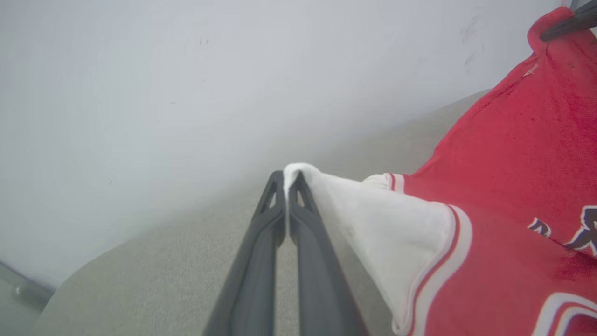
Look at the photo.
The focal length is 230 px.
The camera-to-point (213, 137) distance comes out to 540mm.
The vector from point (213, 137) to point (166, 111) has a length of 112mm.
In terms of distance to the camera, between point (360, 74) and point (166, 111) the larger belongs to point (360, 74).
